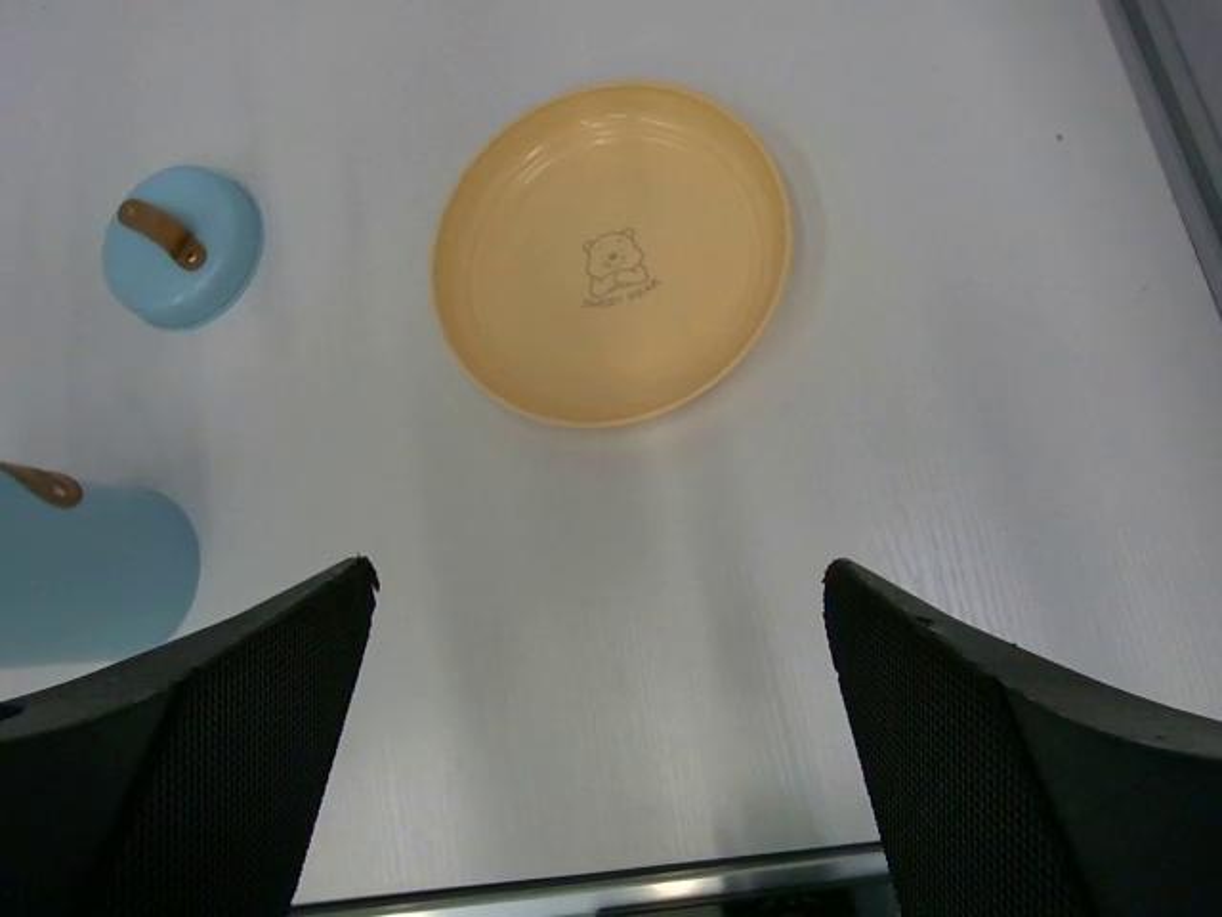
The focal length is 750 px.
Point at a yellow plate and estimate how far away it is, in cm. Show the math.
Position in the image: (617, 237)
Opposite edges: (482, 385), (743, 124)
Span in pixels = √((743 − 482)² + (385 − 124)²) = 369 px
Real span ≈ 19.7 cm
Depth = focal length × real span / span in pixels = 750 × 19.7 / 369 = 40.0 cm
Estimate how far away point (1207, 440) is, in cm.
33.7
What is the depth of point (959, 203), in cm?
38.4
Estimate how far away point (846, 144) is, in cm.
40.4
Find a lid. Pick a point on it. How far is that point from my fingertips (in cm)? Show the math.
Where the fingertips would meet: at (591, 566), depth ≈ 14.9 cm
Lid: at (184, 237), depth ≈ 46.1 cm
Ahead = object depth − fingertip depth = 46.1 − 14.9 = 31.2 cm
Right of the fingertips ≈ -26.2 cm
Down from the fingertips ≈ -16.1 cm
Distance = √(ahead² + right² + down²) = √(31.2² + (-26.2)² + (-16.1)²) = 43.8 cm
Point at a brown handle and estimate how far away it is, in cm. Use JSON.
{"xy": [149, 220], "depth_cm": 46.6}
